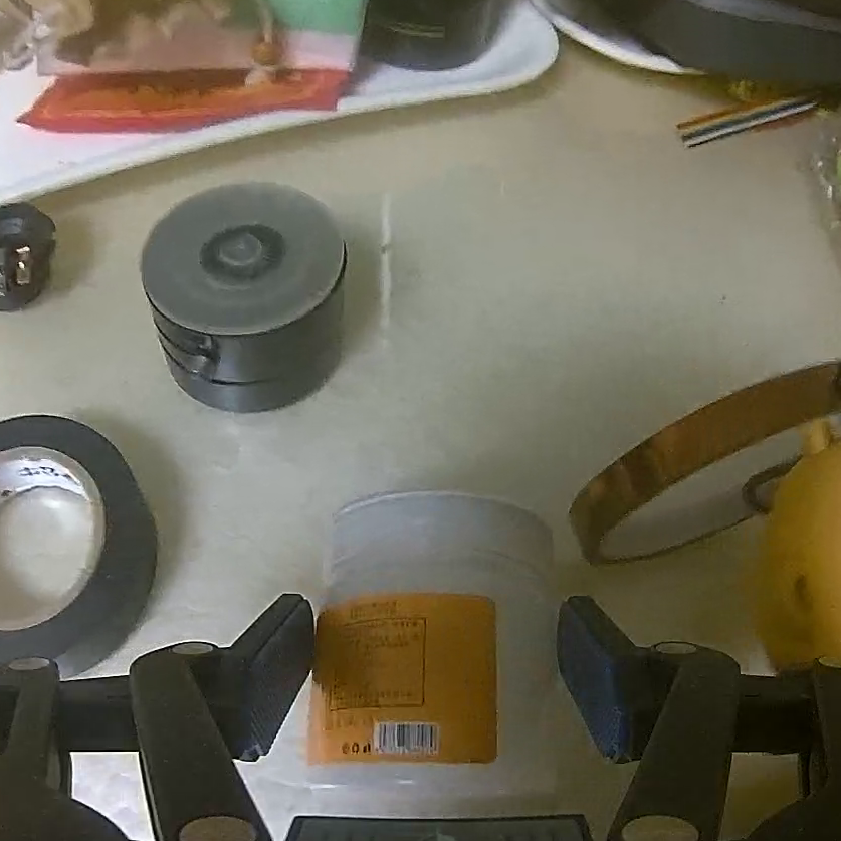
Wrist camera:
Query: A hand sweeping in sideways from the right side of the frame would come level with which one first, the black cylinder seen at column 243, row 297 or the black tape roll?
Result: the black cylinder
Query: If you cropped rows off the top of the photo one at a time, which of the black cylinder seen at column 243, row 297 or the black tape roll would disappear first?
Result: the black cylinder
Query: If this photo were mirrored horizontally, which would appear on the left, the black cylinder seen at column 243, row 297 or the black tape roll?
Result: the black cylinder
Query: Scanning the photo bottom row first and moving up, which gets encountered earlier, the black cylinder seen at column 243, row 297 or the black tape roll?
Result: the black tape roll
